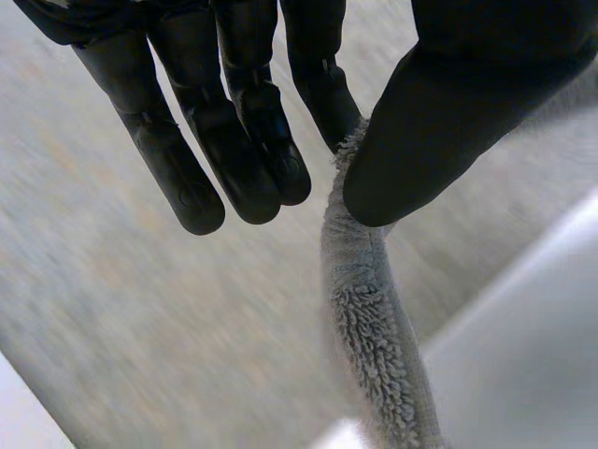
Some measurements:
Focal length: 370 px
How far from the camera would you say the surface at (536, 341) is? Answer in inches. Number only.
18.7
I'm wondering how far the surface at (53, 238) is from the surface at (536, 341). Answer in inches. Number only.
27.0
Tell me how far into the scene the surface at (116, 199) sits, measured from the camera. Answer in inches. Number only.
21.7
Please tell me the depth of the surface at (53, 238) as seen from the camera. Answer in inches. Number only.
21.0
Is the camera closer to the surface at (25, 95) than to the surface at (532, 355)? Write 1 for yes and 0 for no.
0
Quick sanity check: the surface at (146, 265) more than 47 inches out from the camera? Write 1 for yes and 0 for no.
0
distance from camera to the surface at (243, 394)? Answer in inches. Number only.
21.9
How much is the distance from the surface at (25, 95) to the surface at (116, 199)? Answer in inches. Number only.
8.0
